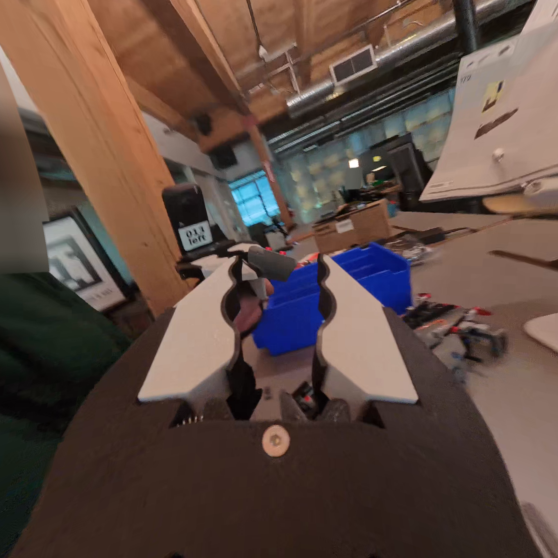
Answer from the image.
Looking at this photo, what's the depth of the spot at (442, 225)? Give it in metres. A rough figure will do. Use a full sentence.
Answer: Seen from the camera, the spot at (442, 225) lies at a depth of 0.81 metres.
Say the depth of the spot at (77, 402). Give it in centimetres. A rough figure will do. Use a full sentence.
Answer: In this image, the depth of the spot at (77, 402) is roughly 25 centimetres.
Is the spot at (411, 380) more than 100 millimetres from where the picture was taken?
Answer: no
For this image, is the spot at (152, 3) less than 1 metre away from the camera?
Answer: no
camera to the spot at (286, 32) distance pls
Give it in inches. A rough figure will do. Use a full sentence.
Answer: The spot at (286, 32) has a depth from the camera of 137 inches.
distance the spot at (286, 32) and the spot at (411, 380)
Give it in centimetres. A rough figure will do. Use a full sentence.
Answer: Measured in 3D, the distance from the spot at (286, 32) to the spot at (411, 380) is 504 centimetres.
